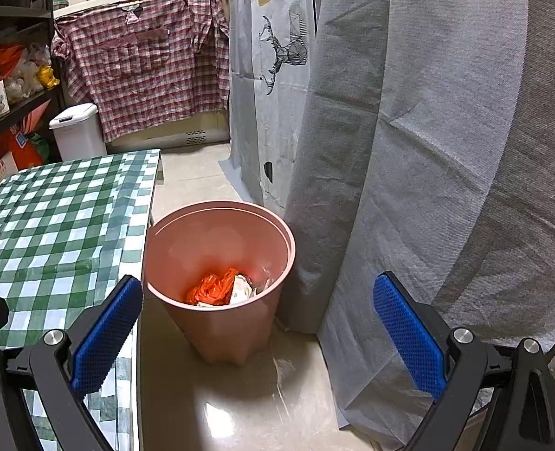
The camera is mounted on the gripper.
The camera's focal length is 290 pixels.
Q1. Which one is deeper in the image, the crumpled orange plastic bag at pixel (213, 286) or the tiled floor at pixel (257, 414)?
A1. The crumpled orange plastic bag lies farther out.

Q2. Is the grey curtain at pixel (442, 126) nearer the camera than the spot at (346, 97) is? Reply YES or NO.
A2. YES

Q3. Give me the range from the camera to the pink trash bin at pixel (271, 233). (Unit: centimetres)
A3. About 51.1 centimetres.

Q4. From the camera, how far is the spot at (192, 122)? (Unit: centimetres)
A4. Maybe 130.2 centimetres.

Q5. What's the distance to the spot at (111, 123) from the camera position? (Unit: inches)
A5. The depth is 42.6 inches.

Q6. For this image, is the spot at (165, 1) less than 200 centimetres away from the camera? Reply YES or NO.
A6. YES

